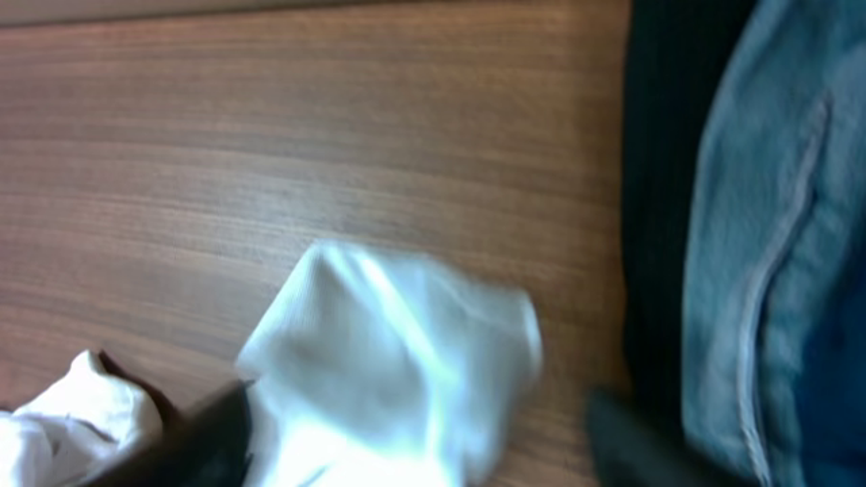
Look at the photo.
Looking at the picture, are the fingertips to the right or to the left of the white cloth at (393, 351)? right
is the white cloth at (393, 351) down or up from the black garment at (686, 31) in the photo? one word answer down
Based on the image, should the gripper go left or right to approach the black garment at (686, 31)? right
